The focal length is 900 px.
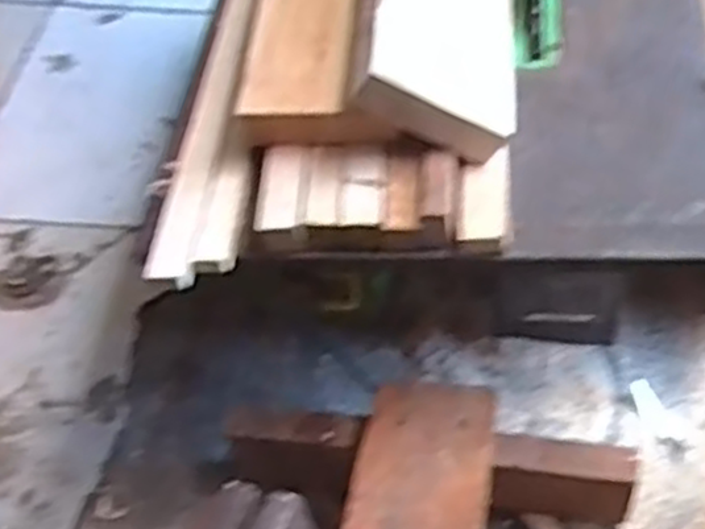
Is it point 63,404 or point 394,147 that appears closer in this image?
point 394,147

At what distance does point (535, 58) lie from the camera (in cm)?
58.0

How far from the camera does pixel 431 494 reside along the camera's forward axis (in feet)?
1.78

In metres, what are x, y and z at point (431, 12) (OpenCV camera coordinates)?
(0.046, -0.141, 0.515)

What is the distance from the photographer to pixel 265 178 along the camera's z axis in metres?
0.52

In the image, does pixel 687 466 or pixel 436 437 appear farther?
pixel 687 466

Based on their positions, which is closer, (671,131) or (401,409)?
(671,131)

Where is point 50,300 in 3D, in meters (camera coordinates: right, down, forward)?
(-0.240, 0.031, 0.804)

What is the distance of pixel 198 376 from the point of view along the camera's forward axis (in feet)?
2.43

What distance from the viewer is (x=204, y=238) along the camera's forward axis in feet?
1.66

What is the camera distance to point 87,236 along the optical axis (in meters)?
0.85

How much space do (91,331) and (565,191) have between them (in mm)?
433

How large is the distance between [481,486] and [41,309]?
0.42m

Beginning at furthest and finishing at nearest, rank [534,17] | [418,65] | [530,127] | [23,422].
[23,422], [534,17], [530,127], [418,65]

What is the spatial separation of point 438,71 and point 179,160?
0.519 ft

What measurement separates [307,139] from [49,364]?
35.1 centimetres

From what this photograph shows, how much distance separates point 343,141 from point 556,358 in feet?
0.95

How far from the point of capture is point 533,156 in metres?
0.52

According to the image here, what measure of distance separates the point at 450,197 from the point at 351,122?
66 mm

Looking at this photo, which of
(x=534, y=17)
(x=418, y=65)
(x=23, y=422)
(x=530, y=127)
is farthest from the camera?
(x=23, y=422)

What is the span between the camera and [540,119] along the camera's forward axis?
21.23 inches

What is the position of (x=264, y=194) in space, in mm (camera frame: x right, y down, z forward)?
(-45, -37, 508)

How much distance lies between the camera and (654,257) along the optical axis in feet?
1.55
